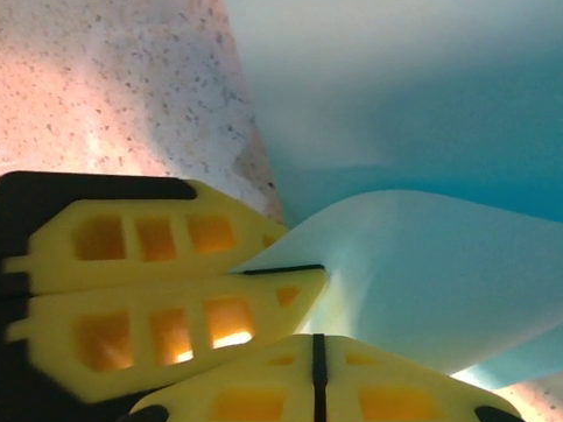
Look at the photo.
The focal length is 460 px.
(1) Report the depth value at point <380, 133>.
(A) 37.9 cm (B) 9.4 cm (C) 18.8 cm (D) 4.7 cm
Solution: (B)
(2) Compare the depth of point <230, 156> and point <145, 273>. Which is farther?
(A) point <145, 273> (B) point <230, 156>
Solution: (B)
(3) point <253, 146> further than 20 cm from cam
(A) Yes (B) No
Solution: (B)
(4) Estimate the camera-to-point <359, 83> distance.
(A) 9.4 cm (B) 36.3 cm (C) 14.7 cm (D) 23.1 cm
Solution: (A)
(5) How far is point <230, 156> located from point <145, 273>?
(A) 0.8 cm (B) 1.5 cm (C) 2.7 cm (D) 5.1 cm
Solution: (D)
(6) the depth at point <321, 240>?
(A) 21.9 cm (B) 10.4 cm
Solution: (B)
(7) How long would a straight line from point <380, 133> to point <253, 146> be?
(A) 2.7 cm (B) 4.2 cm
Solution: (B)
